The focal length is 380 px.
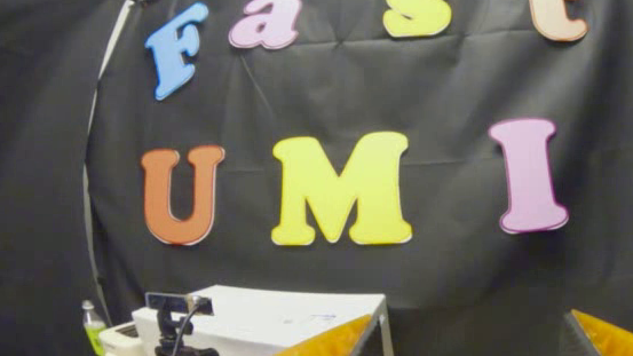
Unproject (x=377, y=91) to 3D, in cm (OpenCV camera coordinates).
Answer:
(14.7, -25.3, 91.6)

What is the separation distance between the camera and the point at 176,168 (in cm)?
104.3

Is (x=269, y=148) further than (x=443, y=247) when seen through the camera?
Yes

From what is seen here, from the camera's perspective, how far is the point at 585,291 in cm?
67.8

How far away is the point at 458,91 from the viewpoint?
0.84m

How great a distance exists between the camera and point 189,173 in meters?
1.03

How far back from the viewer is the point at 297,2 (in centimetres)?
102.7

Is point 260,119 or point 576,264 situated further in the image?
point 260,119

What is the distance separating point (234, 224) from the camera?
3.168ft

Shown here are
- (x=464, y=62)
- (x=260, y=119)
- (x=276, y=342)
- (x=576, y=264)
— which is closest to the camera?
(x=276, y=342)

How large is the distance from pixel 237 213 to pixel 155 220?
299 millimetres

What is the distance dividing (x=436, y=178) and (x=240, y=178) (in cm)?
51.0

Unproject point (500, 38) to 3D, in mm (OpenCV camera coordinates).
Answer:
(454, -427, 812)

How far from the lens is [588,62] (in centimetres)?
70.8

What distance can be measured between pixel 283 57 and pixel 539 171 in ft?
2.53

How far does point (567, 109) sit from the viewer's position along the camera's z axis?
2.371ft

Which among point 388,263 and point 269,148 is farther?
point 269,148

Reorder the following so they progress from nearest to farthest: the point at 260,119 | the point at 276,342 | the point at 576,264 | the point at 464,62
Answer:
the point at 276,342
the point at 576,264
the point at 464,62
the point at 260,119

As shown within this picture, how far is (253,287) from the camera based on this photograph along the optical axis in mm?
929

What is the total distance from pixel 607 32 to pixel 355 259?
3.188 feet

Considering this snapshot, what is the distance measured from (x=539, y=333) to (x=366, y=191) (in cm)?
59.1

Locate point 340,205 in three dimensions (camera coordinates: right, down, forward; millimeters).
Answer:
(57, 75, 892)

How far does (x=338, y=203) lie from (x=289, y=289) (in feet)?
0.92
